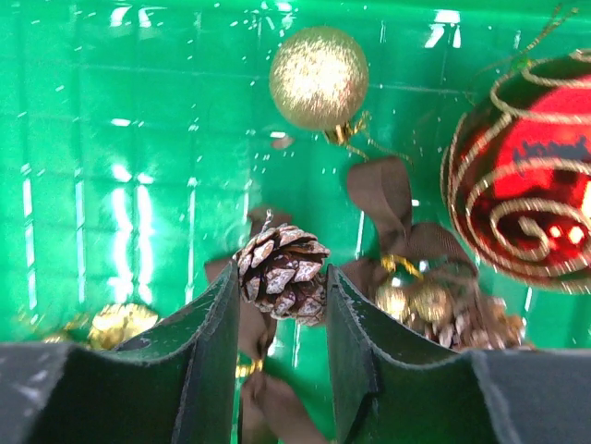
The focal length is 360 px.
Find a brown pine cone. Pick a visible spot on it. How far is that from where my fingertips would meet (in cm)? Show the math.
Where the fingertips would meet: at (286, 274), depth ~ 14.9 cm
Brown pine cone: at (282, 259), depth ~ 13.4 cm
Forward = object depth - fingertip depth = 13.4 - 14.9 = -1.5 cm
Right of the fingertips ~ -0.1 cm
Down from the fingertips ~ -0.7 cm
Straight-line distance = sqrt(forward**2 + right**2 + down**2) = sqrt((-1.5)**2 + (-0.1)**2 + (-0.7)**2) = 1.7 cm
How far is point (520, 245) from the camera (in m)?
0.11
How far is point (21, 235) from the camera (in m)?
0.18
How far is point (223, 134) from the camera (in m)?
0.17
